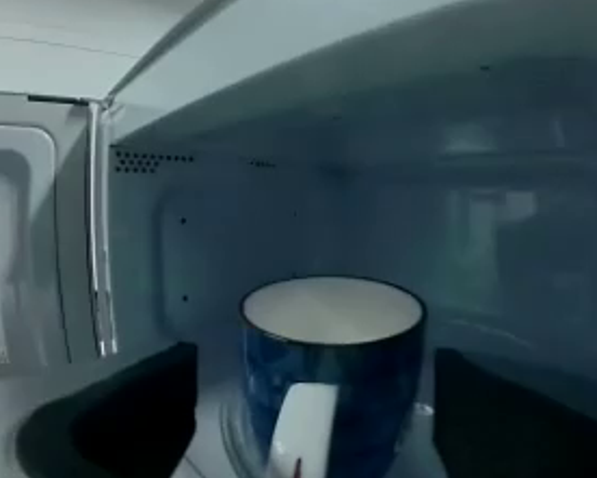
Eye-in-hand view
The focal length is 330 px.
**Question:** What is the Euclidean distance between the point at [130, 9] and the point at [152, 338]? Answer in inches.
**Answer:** ~134.3 inches

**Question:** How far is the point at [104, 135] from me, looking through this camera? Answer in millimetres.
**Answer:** 200 millimetres from the camera.

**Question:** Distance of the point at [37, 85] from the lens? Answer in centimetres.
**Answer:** 207.7 centimetres, roughly.

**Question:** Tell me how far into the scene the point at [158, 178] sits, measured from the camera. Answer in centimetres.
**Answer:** Its depth is about 23.9 centimetres.

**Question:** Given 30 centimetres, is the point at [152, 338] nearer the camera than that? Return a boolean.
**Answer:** true

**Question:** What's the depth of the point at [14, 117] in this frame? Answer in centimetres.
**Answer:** 16.6 centimetres.

